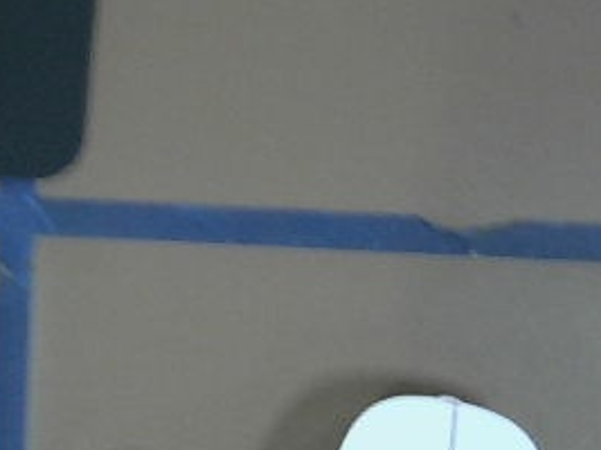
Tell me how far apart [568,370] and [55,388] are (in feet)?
0.429

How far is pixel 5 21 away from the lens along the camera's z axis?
242 mm

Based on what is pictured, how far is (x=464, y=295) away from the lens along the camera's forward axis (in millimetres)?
266

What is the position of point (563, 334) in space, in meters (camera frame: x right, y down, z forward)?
(0.066, 0.028, 0.271)

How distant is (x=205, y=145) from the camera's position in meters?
0.253

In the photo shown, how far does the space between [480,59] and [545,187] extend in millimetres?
36

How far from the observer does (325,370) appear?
0.871ft

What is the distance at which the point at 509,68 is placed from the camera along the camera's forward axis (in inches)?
10.17

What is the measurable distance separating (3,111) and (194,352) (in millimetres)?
76

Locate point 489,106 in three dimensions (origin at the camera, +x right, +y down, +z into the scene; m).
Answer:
(0.046, -0.029, 0.259)

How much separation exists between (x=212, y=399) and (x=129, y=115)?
7.5cm

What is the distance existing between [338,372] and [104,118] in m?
0.087

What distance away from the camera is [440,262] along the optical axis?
26.4 cm

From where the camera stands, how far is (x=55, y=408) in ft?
0.850

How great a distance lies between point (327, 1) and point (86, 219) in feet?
0.257

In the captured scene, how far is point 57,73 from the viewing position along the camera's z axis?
245 mm

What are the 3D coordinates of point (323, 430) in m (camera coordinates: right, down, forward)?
(0.006, 0.053, 0.268)

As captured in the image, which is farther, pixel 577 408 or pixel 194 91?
pixel 577 408

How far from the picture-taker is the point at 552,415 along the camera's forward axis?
27.4 centimetres
